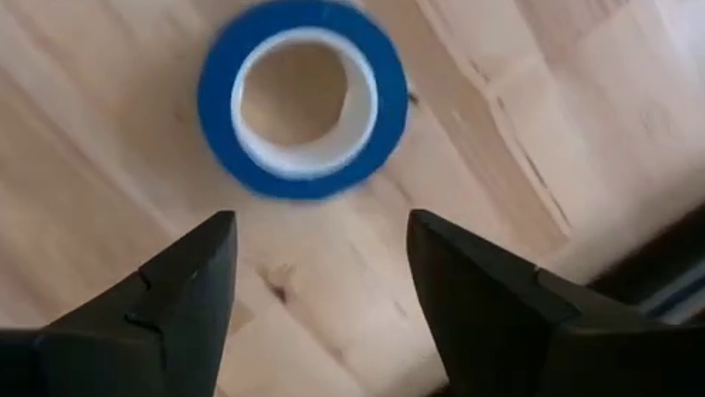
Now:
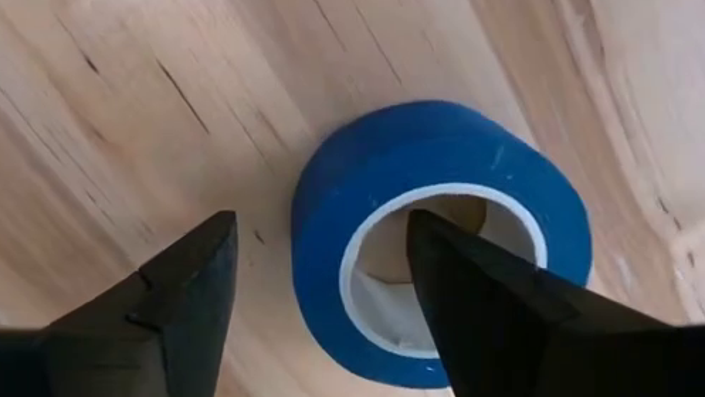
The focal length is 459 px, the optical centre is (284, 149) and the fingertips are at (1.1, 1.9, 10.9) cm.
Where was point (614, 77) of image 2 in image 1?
out of view
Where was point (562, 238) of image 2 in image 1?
[383, 73]
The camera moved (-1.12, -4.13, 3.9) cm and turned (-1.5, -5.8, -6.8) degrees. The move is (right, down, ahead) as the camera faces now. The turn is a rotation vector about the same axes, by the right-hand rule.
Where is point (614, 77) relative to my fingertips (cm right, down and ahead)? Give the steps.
In image 1: out of view, so can't triangulate
Estimated depth ≈ 10.8 cm
Right of the camera = (x - centre x) × depth / focal length = (614 - 284) × 10.8 / 459 = 7.8 cm
Down from the camera = (y - centre y) × depth / focal length = (77 - 149) × 10.8 / 459 = -1.7 cm
Offset = (right, down, depth) - fingertips = (7.8, -1.7, 10.8) - (1.1, 1.9, 10.9) = (6.7, -3.6, -0.1) cm
Would the fingertips close on that exact spot? no
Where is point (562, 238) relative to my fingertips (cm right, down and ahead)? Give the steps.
In image 1: (383, 73)
Lens distortion: small
Without the rotation = (383, 73) rotated by (1.5, 5.8, 6.8) degrees = (443, 74)
Parallax in y = 74 - 238 = -164 px
Pixels from centre = 74 - 149 = -75 px
Depth = (focal length × move down - pixels from centre × move ahead) / parallax = (459 × (-4.13) - (-75) × 3.9) / (-164) = (-1895.67 - (-292.5)) / (-164) = -1603.17 / (-164) = 9.8 cm
Right of the camera = (x - centre x) × depth / focal length = (562 - 284) × 9.8 / 459 = 5.9 cm
Down from the camera = (y - centre y) × depth / focal length = (238 - 149) × 9.8 / 459 = 1.9 cm
Offset = (right, down, depth) - fingertips = (5.9, 1.9, 9.8) - (1.1, 1.9, 10.9) = (4.8, 0.0, -1.1) cm
Would the fingertips close on that exact spot? maybe
